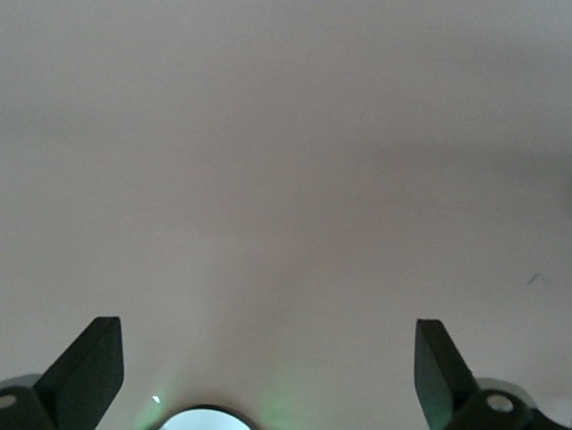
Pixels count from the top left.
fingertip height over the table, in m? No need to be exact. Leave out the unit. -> 0.39
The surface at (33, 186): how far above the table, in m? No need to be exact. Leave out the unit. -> 0.00
